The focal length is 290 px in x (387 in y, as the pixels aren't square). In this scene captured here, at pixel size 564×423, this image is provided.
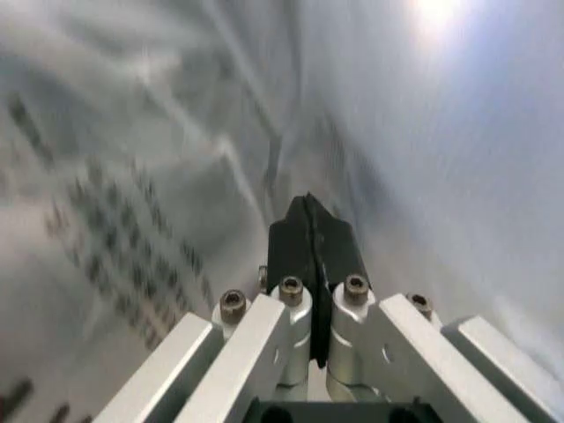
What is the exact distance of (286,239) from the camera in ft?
0.395
